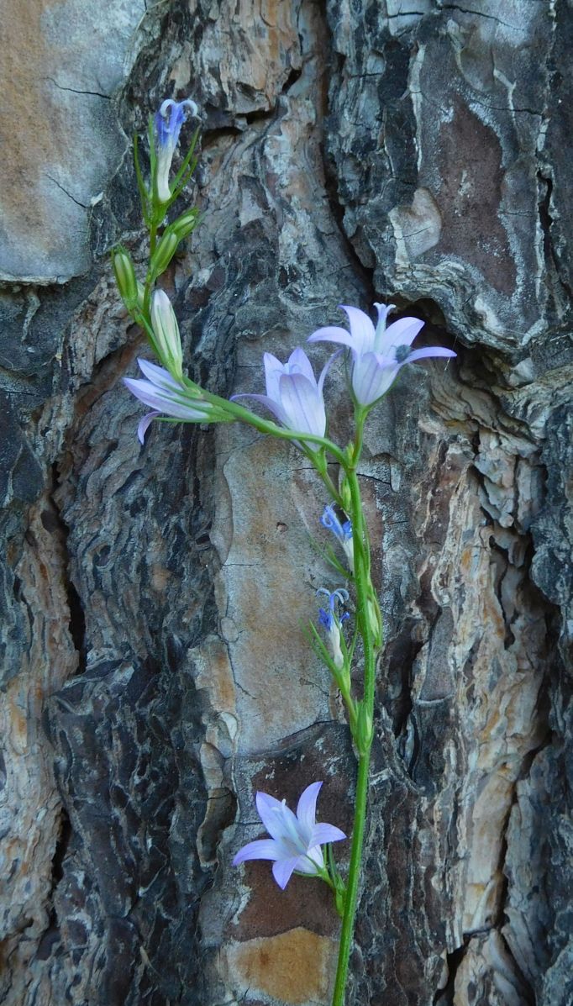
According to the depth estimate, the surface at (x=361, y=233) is 25.3 centimeters from the camera.
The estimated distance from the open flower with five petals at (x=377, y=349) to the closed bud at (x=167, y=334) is 3.7 centimeters.
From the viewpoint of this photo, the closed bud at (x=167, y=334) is 22.8 centimeters away.
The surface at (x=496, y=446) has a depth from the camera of 26.2 centimeters.
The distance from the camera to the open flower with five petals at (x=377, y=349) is 22.8 centimeters.
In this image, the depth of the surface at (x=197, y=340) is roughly 25.6 centimeters.
